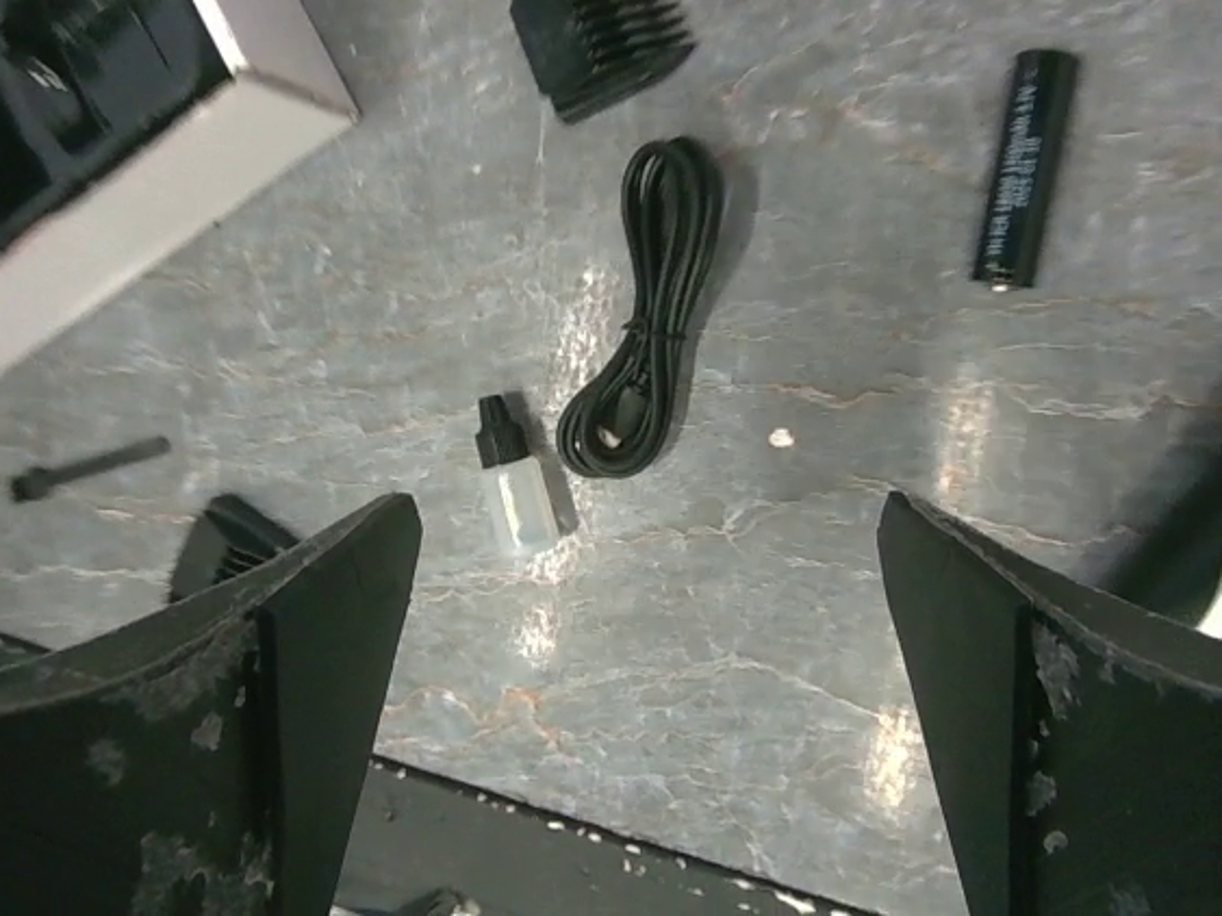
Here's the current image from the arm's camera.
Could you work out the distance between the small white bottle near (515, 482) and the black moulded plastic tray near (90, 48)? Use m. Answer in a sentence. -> The segment joining the small white bottle near (515, 482) and the black moulded plastic tray near (90, 48) has a length of 0.195 m.
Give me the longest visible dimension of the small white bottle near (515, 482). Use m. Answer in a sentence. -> The actual length of the small white bottle near (515, 482) is close to 0.053 m.
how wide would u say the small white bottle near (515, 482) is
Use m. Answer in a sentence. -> The breadth of the small white bottle near (515, 482) is about 0.019 m.
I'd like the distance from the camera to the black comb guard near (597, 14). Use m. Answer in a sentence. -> From the viewpoint of this photo, the black comb guard near (597, 14) is 0.265 m away.
